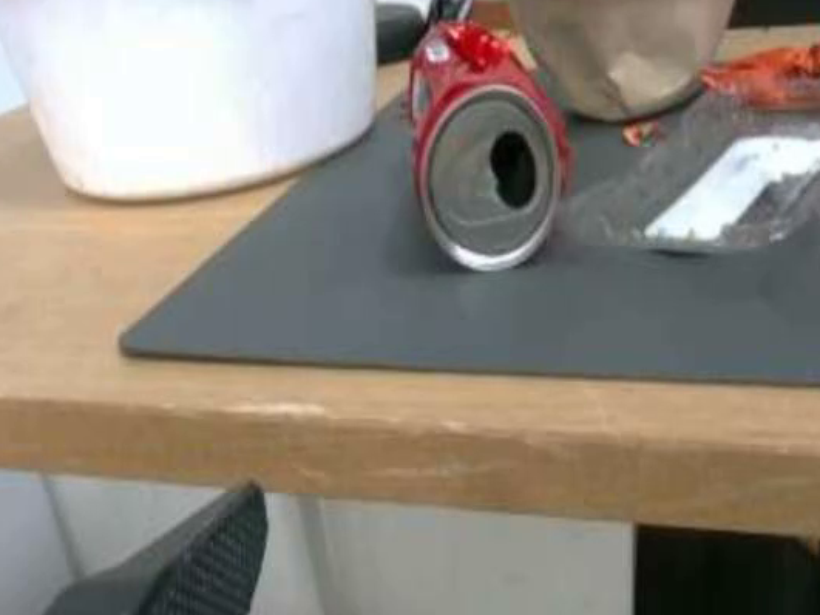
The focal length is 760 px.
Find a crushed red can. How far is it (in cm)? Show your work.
Location: (491, 153)
Edges: (413, 151), (565, 137)
Apparent size = sqrt((565 - 413)^2 + (151 - 137)^2) = 153 px
Physical size ≈ 5.8 cm
Depth = focal length * physical size / apparent size = 760 * 5.8 / 153 = 28.8 cm
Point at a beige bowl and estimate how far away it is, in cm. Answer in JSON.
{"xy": [620, 14], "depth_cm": 39.9}
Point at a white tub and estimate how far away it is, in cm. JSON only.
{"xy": [182, 71], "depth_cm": 36.9}
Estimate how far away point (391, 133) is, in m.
0.473
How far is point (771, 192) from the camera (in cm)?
31.8
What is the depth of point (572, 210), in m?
0.303
